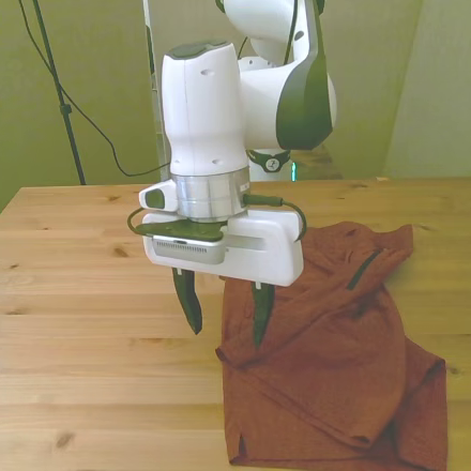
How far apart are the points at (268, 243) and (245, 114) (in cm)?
15.1
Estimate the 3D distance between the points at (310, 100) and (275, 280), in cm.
19.8
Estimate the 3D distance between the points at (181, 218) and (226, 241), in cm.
6.0
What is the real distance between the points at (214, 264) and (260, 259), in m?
0.061
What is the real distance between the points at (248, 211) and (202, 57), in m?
0.164
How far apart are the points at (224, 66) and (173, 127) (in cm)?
7.7
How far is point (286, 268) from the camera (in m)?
0.441
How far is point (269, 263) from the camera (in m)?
0.450
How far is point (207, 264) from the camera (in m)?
0.496
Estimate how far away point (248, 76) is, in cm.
49.0
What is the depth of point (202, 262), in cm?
49.9
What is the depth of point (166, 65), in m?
0.423
